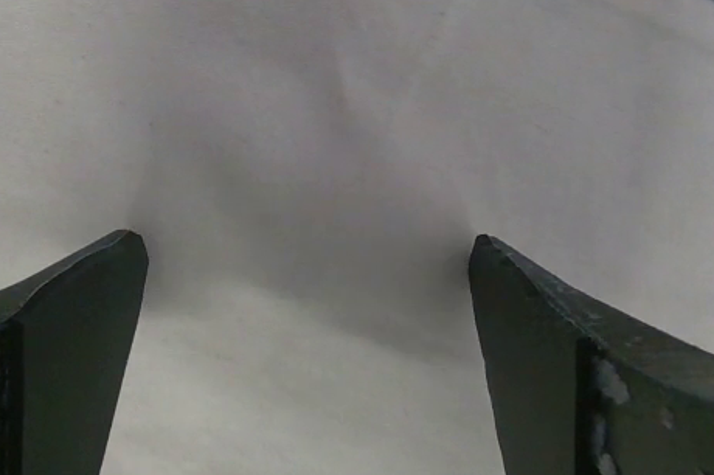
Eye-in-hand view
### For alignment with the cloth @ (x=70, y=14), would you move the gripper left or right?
left

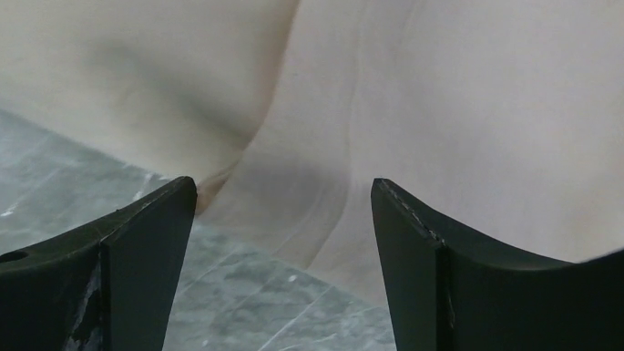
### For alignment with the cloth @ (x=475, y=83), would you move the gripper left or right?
right

